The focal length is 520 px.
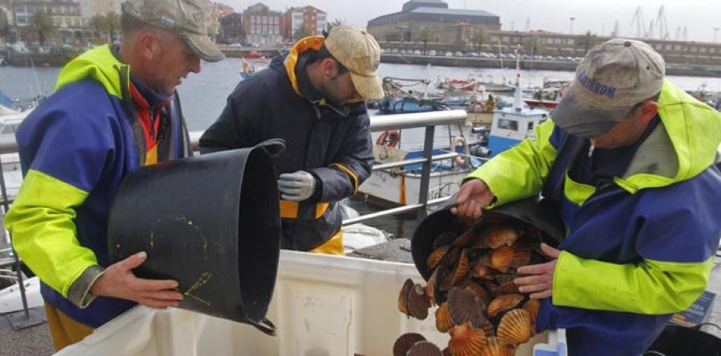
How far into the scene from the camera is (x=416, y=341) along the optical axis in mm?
1786

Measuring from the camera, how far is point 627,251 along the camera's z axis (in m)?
1.39

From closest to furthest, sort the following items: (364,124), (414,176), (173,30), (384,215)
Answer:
(173,30) → (364,124) → (384,215) → (414,176)

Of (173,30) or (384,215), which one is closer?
(173,30)

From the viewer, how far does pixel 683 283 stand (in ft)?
4.28

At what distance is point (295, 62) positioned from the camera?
2.44m

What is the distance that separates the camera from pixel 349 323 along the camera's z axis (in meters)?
2.09

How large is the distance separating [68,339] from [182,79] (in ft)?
3.20

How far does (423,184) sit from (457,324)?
9.63 feet

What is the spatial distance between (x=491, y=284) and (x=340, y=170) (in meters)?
1.07

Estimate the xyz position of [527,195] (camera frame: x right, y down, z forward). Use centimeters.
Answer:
(60, 6, 185)

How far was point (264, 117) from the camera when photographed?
8.01 ft

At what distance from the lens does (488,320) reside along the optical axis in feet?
5.27

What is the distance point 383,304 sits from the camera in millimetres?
2055

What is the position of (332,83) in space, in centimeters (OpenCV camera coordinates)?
(-13, -44, 239)

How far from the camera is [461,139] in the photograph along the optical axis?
71.7 feet

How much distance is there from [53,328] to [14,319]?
1.71 meters

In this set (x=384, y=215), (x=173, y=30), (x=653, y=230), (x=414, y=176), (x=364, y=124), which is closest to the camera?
(x=653, y=230)

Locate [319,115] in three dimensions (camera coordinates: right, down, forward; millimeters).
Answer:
(-196, -294, 2453)

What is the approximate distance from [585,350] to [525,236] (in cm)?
41

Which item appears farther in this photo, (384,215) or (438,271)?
(384,215)

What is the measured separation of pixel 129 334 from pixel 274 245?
0.52 metres

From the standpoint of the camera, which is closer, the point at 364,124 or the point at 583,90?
the point at 583,90
